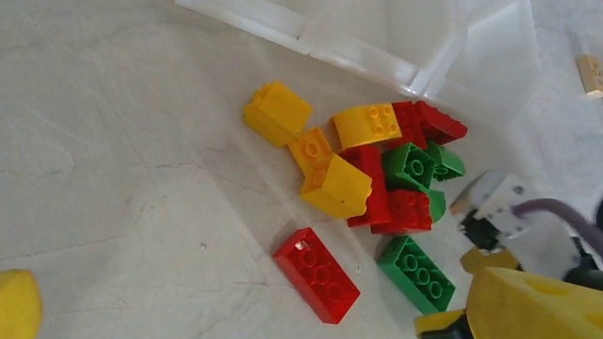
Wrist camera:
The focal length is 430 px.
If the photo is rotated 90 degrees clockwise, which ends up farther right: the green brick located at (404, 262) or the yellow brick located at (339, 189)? The yellow brick
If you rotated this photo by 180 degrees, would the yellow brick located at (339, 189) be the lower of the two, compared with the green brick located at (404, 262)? Yes
